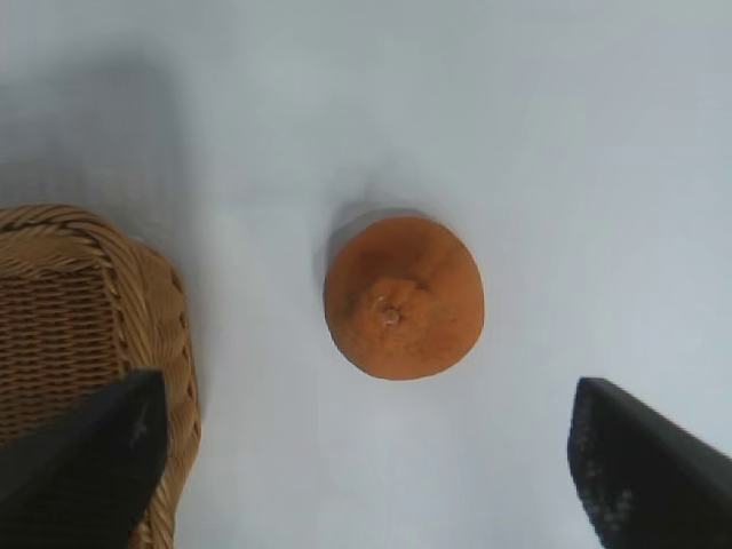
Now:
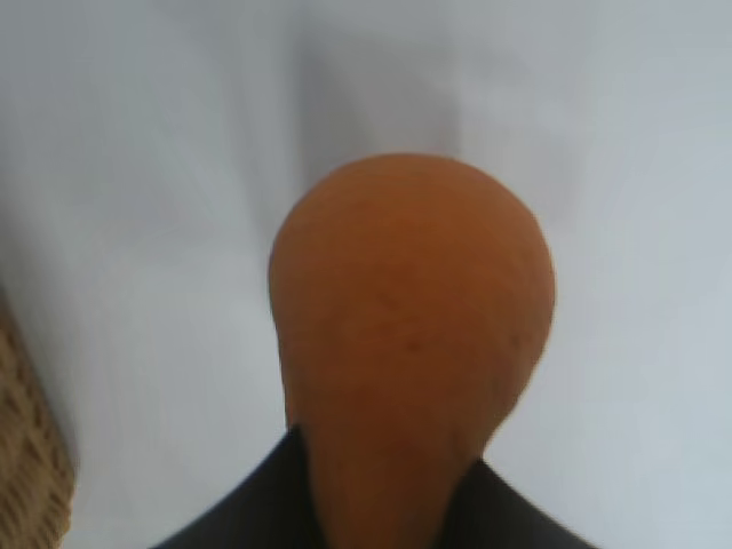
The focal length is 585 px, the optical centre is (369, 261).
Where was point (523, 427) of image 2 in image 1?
[495, 372]
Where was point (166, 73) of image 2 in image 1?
[296, 166]
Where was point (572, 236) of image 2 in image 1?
[515, 251]
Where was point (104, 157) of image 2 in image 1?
[255, 211]
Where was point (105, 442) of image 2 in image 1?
[228, 396]
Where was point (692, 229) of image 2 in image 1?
[578, 246]
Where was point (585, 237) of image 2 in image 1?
[522, 252]
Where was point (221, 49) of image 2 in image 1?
[327, 154]
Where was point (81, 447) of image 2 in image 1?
[211, 401]
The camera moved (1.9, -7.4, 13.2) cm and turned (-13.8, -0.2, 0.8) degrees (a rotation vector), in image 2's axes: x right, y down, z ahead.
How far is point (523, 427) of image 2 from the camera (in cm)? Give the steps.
Same point in image 1: (495, 372)
Lens distortion: small
Without the rotation = (495, 372) rotated by (13.8, 0.2, -0.8) degrees = (496, 228)
Parallax in y = 228 − 427 = -199 px
Pixels from centre = 228 − 261 = -33 px
Depth = (focal length × move down − pixels from centre × move ahead) ÷ parallax = (585 × (-7.4) − (-33) × 13.2) ÷ (-199) = (-4329 − (-435.6)) ÷ (-199) = -3893.4 ÷ (-199) = 19.6 cm
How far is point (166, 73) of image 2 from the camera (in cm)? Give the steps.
Same point in image 1: (296, 166)
Lens distortion: small
Without the rotation = (296, 166) rotated by (13.8, 0.2, -0.8) degrees = (290, 14)
Parallax in x = 290 − 166 = 124 px
Pixels from centre = 290 − 369 = -79 px
Depth = (focal length × move right − pixels from centre × move ahead) ÷ parallax = (585 × 1.9 − (-79) × 13.2) ÷ 124 = (1111.5 − (-1042.8)) ÷ 124 = 2154.3 ÷ 124 = 17.4 cm
